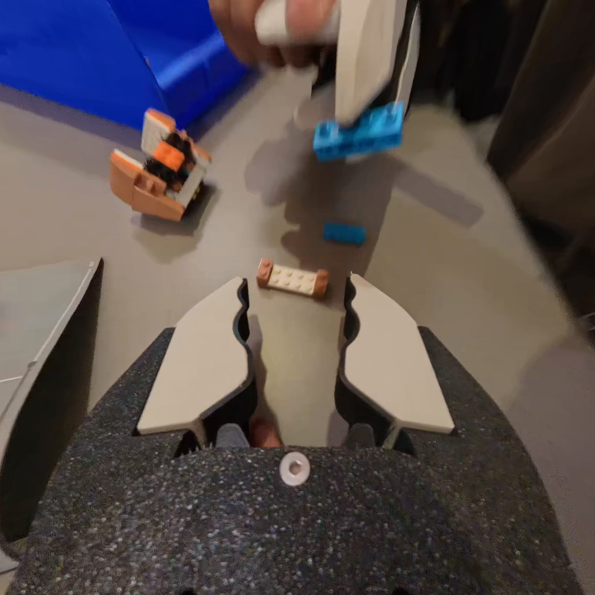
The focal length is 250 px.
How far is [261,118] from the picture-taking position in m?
0.27

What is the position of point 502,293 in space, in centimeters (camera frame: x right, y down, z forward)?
(15.3, -0.3, 19.1)

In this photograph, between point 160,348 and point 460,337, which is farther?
point 460,337

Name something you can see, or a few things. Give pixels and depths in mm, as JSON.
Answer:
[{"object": "loose blue brick", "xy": [344, 232], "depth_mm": 196}, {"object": "table", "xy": [77, 223], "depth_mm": 195}]

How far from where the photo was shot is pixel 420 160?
0.26 metres

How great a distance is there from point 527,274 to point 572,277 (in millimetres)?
25

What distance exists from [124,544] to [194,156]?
225 millimetres

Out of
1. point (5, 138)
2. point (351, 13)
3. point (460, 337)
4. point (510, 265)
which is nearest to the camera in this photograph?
point (351, 13)

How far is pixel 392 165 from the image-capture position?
0.25 metres

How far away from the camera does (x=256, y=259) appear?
191mm

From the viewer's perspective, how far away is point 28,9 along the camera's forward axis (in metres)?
0.18

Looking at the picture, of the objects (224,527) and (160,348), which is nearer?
(224,527)

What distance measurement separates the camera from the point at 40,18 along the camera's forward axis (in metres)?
0.18

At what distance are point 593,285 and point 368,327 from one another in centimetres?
19.7

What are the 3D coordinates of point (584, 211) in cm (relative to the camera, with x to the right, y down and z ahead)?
(19.8, -6.0, 17.6)

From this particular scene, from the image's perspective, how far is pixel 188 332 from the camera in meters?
0.09

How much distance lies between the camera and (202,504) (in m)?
0.04

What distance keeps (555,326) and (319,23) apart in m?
0.23
